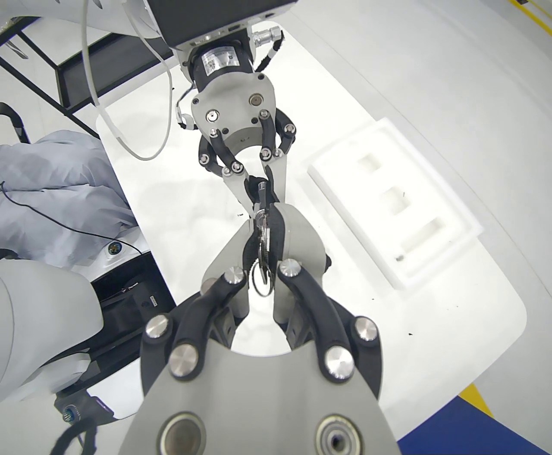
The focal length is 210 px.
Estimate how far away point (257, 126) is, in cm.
17.4
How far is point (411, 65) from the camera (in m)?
1.240
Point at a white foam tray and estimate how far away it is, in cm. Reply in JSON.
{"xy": [412, 225], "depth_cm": 39.5}
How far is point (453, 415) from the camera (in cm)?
36.0
